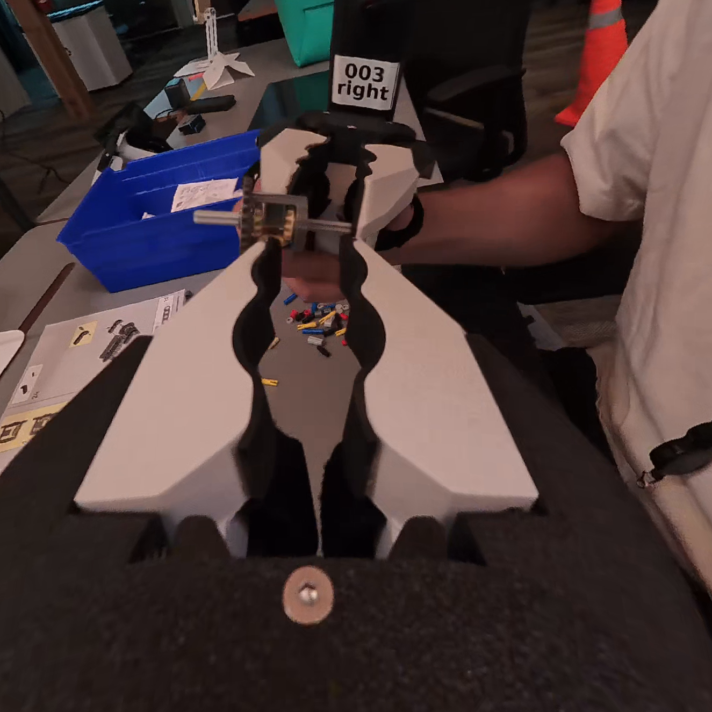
Operator: Relative to the camera, is the table at (x=304, y=387) farther off than the gear-and-axle assembly at (x=274, y=222)? Return a boolean.
Robot: True
Operator: Straight-line distance, the blue bin at (x=134, y=225) to the instruction booklet at (x=90, y=342) in centimetres?
Robot: About 15.3 cm.
Operator: Is the spot at pixel (x=207, y=29) further back in the scene than the blue bin at (x=134, y=225)? Return a boolean.
Robot: True
Operator: What distance is the spot at pixel (x=103, y=16) from the camera at in centimetres?
Robot: About 396.5 cm.
Operator: Camera distance of the spot at pixel (x=279, y=80) in centimetres?
Robot: About 108.8 cm.
Operator: Would the instruction booklet at (x=90, y=342) be more than 40 cm from the camera in this shot? Return a boolean.
Robot: True
Operator: Where along the depth axis is the spot at pixel (x=245, y=246), counting from the camera in centimetres?
Robot: About 13.7 cm.
Operator: Give me the range from the camera to the spot at pixel (x=557, y=275). I need it in centimetres.
Robot: About 48.4 cm.
